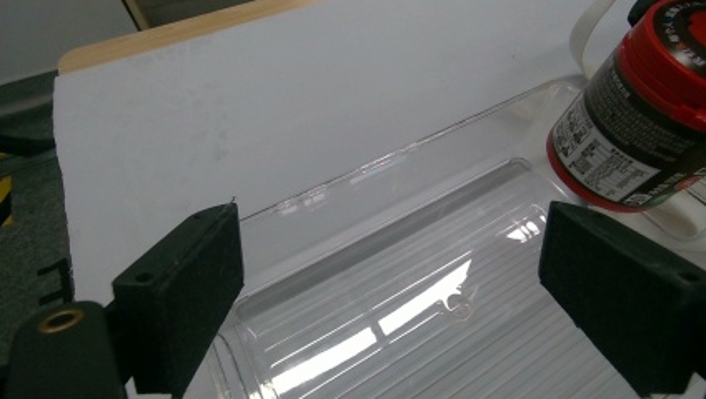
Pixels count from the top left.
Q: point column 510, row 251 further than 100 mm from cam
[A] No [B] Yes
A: B
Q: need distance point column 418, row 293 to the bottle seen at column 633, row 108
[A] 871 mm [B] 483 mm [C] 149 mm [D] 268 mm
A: C
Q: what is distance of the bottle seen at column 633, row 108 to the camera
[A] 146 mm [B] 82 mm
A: A
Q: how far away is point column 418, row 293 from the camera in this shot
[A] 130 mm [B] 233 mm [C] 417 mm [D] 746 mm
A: B
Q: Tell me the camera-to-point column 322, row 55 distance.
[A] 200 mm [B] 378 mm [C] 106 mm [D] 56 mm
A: B
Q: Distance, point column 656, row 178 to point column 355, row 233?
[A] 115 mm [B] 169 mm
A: B
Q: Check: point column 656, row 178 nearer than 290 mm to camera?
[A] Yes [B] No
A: A
